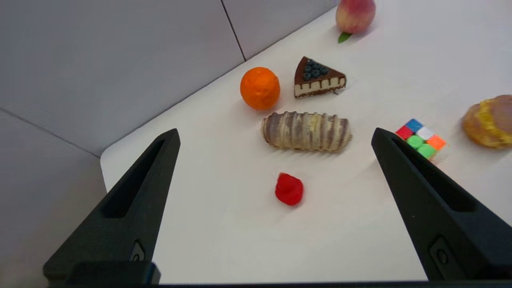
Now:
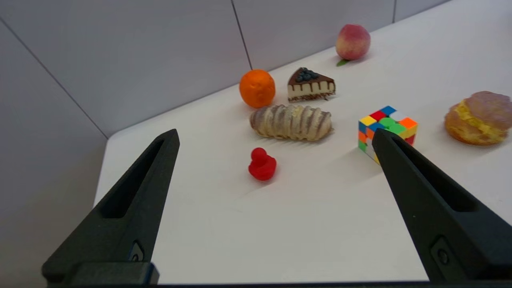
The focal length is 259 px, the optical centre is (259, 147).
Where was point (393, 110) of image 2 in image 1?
[419, 125]
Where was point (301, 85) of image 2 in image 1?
[309, 83]
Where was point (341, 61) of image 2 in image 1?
[343, 35]
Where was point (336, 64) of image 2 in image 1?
[337, 40]
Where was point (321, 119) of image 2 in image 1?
[341, 132]
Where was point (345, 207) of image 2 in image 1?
[378, 227]
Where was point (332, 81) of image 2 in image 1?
[343, 76]
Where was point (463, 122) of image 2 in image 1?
[486, 132]
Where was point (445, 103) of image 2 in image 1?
[460, 95]
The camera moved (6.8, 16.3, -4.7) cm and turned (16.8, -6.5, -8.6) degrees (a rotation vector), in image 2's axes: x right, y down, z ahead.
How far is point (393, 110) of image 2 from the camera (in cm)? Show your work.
In image 1: (419, 125)
Lens distortion: small
Corrected for the turn = (419, 125) rotated by (-16.8, 6.5, 8.6) degrees = (465, 233)
Shift in y = 233 − 110 = 123 px
Pixels from centre = 233 − 147 = 86 px
Depth = (focal length × move down − pixels from centre × move ahead) ÷ shift = (259 × 16.3 − 86 × (-4.7)) ÷ 123 = (4221.7 − (-404.2)) ÷ 123 = 4625.9 ÷ 123 = 37.6 cm
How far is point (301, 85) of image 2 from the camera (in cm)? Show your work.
In image 1: (309, 83)
Lens distortion: small
Corrected for the turn = (309, 83) rotated by (-16.8, 6.5, 8.6) degrees = (342, 170)
Shift in y = 170 − 85 = 85 px
Pixels from centre = 170 − 147 = 23 px
Depth = (focal length × move down − pixels from centre × move ahead) ÷ shift = (259 × 16.3 − 23 × (-4.7)) ÷ 85 = (4221.7 − (-108.1)) ÷ 85 = 4329.8 ÷ 85 = 50.9 cm
